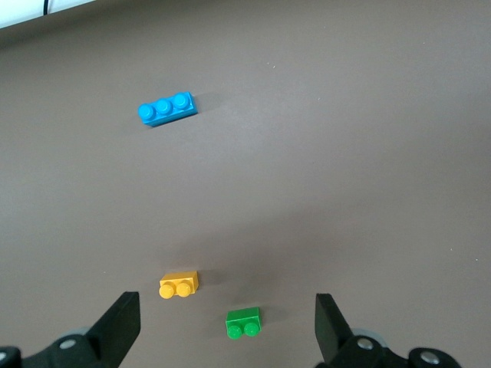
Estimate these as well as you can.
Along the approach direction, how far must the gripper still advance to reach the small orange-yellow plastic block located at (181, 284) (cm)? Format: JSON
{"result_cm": 35.5}
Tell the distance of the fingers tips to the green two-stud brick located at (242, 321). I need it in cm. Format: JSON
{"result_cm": 42.5}
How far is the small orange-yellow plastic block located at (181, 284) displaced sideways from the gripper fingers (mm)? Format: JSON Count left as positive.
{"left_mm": 109}
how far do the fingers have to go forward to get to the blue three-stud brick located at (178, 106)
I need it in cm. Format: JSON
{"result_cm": 37.1}
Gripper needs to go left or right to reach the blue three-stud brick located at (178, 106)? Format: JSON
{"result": "left"}
